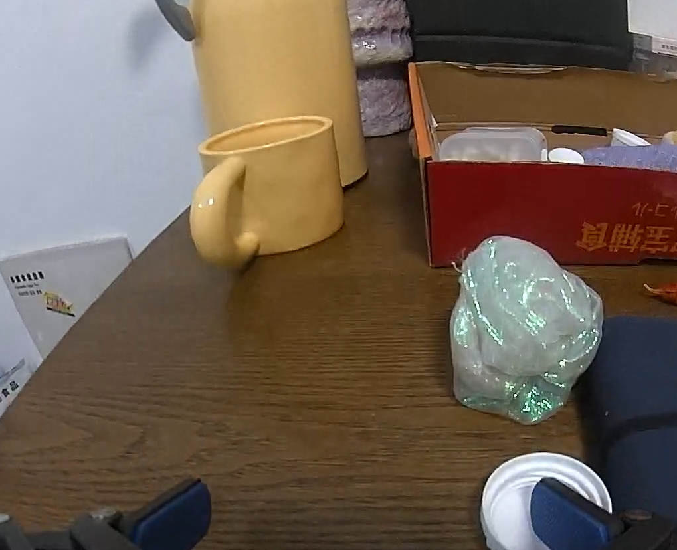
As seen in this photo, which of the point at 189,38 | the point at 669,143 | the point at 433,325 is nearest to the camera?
the point at 433,325

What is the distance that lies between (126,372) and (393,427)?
0.484 feet

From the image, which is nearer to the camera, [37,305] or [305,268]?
[305,268]

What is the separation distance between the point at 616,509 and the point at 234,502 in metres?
0.131

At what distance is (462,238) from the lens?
27.2 centimetres

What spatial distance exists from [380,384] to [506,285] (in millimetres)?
73

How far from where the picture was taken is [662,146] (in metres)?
0.300

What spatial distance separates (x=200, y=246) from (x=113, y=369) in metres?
0.085

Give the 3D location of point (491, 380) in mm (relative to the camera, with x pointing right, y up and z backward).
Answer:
(55, -36, -167)

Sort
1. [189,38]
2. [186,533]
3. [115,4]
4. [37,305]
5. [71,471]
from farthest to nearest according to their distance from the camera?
[37,305] → [115,4] → [189,38] → [71,471] → [186,533]

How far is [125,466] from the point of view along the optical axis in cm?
18.4

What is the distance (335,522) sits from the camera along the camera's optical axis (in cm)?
15.0

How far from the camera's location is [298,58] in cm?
37.2

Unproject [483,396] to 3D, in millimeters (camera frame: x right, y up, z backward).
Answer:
(54, -45, -175)

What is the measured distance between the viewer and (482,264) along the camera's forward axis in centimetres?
17.7

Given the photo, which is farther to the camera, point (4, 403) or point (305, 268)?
point (4, 403)

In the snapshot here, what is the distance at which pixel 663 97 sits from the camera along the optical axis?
0.394 m

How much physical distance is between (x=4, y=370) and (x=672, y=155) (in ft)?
5.083

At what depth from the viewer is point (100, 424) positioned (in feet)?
0.687

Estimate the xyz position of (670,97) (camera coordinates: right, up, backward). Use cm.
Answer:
(32.2, 19.7, -39.1)

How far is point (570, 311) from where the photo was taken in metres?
0.158

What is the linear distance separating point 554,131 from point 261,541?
43.9 centimetres

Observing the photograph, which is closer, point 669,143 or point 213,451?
point 213,451
